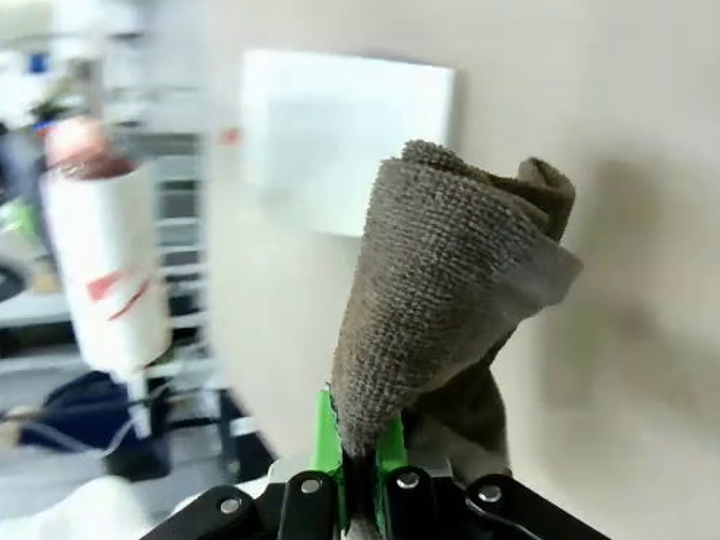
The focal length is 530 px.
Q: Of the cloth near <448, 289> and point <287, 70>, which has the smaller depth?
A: The cloth near <448, 289> is the nearer one.
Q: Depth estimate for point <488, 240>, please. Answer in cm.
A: The camera is 11.1 cm from point <488, 240>.
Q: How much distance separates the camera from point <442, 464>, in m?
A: Estimated at 0.109 m.
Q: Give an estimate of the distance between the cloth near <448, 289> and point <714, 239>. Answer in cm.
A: Straight line: 13.6 cm.
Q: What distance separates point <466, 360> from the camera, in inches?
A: 4.8 in or so.
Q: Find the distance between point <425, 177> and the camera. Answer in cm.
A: Roughly 11.1 cm from the viewpoint.
